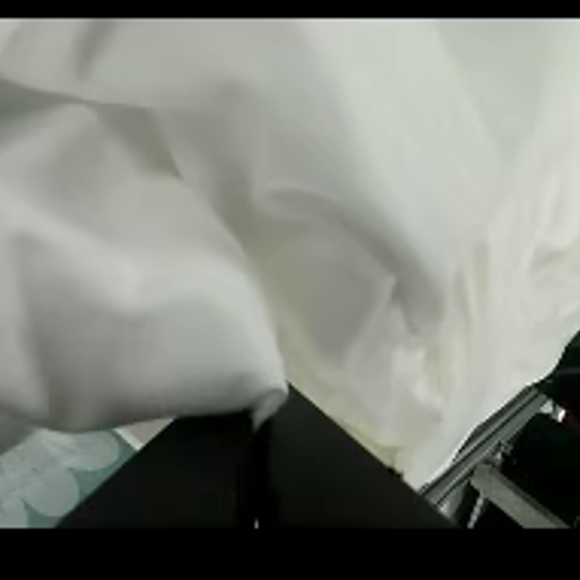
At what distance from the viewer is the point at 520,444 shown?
656 millimetres

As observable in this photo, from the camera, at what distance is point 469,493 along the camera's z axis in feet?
2.006

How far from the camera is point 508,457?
656 millimetres

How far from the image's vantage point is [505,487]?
621 mm

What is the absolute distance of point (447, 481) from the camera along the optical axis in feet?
1.782

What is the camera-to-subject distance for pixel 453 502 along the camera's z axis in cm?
58.2
